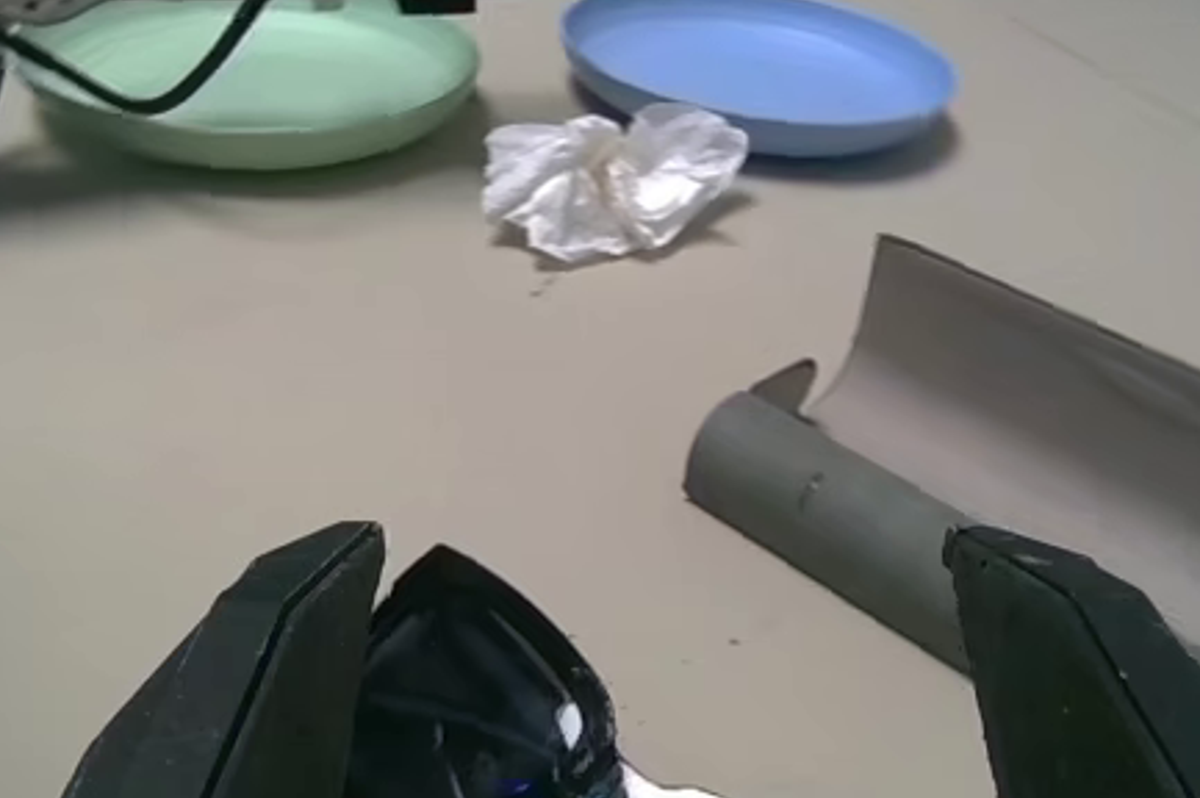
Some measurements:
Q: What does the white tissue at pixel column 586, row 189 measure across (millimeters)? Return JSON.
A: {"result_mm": 48}
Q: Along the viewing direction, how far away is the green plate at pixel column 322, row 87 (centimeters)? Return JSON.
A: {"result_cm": 47.3}
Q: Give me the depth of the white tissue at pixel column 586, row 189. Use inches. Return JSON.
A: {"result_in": 15.5}
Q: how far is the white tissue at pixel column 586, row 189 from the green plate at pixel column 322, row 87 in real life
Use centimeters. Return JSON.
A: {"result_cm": 15.3}
